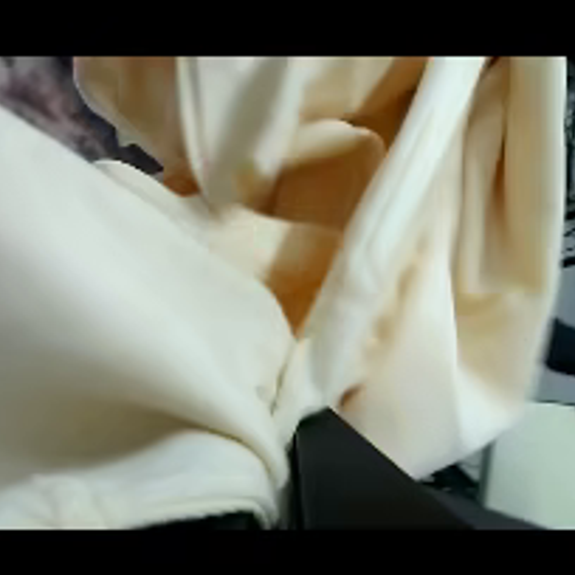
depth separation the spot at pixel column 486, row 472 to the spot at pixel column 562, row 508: 13 cm.
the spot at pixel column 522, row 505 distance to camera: 89 cm.
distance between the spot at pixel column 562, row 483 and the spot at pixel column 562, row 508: 4 cm.
